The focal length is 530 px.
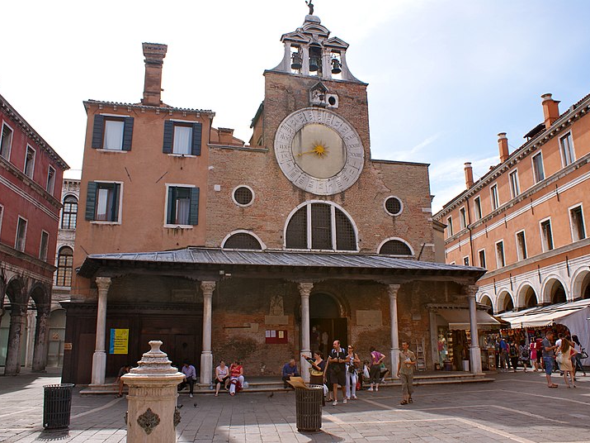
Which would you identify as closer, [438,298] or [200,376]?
[200,376]

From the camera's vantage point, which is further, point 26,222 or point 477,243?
point 477,243

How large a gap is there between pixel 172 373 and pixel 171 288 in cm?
1190

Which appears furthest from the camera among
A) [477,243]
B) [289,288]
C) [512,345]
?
[477,243]

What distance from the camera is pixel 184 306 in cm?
1820

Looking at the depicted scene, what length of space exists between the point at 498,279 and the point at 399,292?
14.1 metres

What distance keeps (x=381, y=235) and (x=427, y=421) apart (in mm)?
11426

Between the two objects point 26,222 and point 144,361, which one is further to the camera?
point 26,222

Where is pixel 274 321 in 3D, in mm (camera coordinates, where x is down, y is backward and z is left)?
(3492, -18783, 722)

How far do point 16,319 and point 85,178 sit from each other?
10601 millimetres

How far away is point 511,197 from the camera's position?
98.0 ft

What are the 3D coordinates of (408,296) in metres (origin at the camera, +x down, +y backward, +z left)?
(2.84, -20.25, -4.30)

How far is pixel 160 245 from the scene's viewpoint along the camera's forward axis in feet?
62.4

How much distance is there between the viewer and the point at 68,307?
17.8 m

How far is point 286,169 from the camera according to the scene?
2060 centimetres

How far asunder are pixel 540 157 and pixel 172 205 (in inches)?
742

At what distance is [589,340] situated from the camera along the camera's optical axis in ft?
69.9

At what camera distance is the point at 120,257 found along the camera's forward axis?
1533 centimetres

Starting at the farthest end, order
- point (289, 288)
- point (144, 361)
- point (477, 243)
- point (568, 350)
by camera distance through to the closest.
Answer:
point (477, 243) > point (289, 288) > point (568, 350) > point (144, 361)

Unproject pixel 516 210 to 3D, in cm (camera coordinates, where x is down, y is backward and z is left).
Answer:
(-61, -2917, -1222)

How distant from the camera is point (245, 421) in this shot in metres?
10.3

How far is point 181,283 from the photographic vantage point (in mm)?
18423

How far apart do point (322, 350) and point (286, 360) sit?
1.65 m
